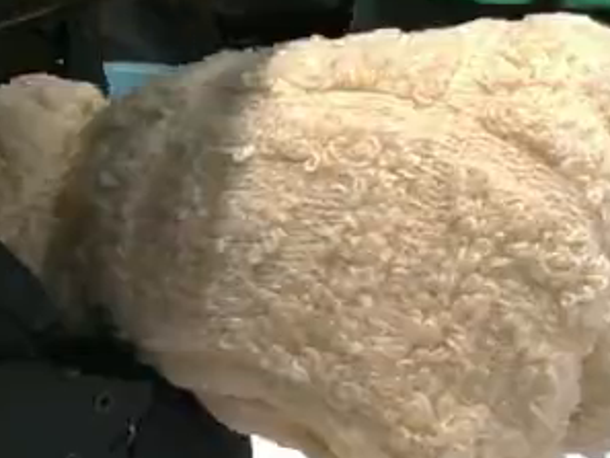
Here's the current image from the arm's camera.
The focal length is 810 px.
Query: What's the z-distance of point (x=278, y=276) from the camera, in m?
Result: 0.099 m
Query: From the viewpoint of this shot, is point (x=278, y=165) under 0.2 m away? Reply YES or NO.
Result: YES
Query: Is point (x=456, y=383) less than 0.056 m from the camera? Reply YES or NO.
Result: NO
Query: Need depth of point (x=249, y=374) from the camera. (in m)
Result: 0.103 m
Query: In this picture, how far from the camera is point (x=450, y=422), in m?
Result: 0.100 m
Query: Point (x=543, y=426) — depth, in m?
Result: 0.103 m
Query: Find the depth of point (x=89, y=333). (in m)
Result: 0.107 m
Query: How much is the distance from point (x=456, y=383) to point (x=278, y=165), in m?
Result: 0.034 m
